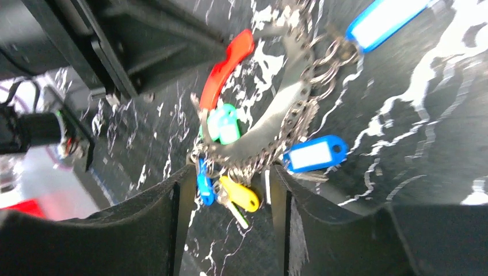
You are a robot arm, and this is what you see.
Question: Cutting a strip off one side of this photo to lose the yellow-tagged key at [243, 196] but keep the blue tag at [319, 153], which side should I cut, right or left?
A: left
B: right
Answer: A

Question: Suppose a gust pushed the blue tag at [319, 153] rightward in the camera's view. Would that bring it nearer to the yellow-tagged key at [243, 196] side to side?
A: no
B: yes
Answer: A

